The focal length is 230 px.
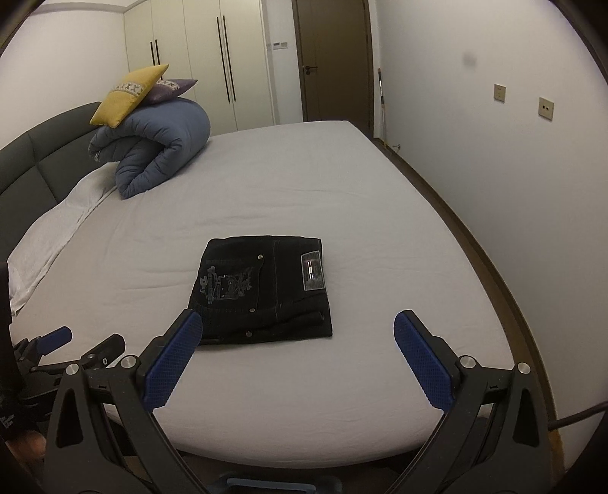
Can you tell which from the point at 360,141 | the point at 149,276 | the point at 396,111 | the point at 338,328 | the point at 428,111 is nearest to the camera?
the point at 338,328

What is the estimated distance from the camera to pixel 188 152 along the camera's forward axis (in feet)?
3.188

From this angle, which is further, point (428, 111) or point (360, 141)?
point (428, 111)

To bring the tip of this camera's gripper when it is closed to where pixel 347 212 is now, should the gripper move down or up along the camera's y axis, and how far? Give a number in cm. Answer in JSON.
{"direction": "up", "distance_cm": 13.3}

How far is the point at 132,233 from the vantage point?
66.9 cm

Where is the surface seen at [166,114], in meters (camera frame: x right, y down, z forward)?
(-0.677, -0.685, 0.898)

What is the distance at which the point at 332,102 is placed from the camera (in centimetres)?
269.4

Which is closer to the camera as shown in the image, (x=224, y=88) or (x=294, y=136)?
(x=294, y=136)

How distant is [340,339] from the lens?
34.6 cm

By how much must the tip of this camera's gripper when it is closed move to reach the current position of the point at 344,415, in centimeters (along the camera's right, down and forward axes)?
(5.9, 18.9, 12.5)

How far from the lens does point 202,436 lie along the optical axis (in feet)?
0.765

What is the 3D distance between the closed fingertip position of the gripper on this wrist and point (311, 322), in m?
0.248

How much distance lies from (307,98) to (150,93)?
2.323 meters

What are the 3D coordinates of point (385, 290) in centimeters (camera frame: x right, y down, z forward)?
(15.7, 7.6, 40.4)

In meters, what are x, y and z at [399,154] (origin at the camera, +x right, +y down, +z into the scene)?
(1.154, -1.093, 2.357)

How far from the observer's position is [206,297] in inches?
16.31

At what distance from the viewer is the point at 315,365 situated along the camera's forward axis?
32.0 cm

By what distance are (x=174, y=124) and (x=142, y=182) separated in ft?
1.018

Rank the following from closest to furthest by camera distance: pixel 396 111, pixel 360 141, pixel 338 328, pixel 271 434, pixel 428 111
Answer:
pixel 271 434 < pixel 338 328 < pixel 360 141 < pixel 428 111 < pixel 396 111

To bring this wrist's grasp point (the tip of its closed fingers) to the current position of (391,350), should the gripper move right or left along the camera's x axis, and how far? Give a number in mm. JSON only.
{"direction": "right", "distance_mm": 142}

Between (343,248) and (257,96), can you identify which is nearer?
(343,248)

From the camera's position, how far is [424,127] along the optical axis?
1689 mm

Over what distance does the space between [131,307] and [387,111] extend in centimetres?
308.6

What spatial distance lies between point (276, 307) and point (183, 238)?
384mm

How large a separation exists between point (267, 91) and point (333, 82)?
2.965 ft

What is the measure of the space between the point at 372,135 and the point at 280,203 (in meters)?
2.993

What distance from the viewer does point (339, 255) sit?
1.599ft
